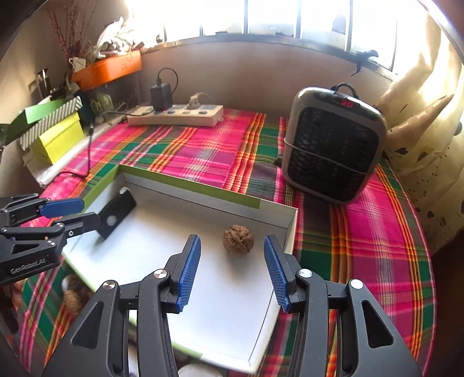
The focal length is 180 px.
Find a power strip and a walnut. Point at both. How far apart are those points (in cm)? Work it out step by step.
Power strip: pixel (206, 115), depth ~ 34.7 cm
Walnut: pixel (237, 241), depth ~ 15.2 cm
Difference across the image ~ 21.3 cm
Depth difference = 34.7 - 15.2 = 19.5 cm
Total distance = sqrt(difference across the image**2 + depth difference**2) = sqrt(21.3**2 + 19.5**2) = 28.9 cm
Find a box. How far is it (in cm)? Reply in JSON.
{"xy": [226, 324], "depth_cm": 12.1}
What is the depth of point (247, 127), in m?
0.363
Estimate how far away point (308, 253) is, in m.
0.167
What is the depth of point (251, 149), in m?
0.299
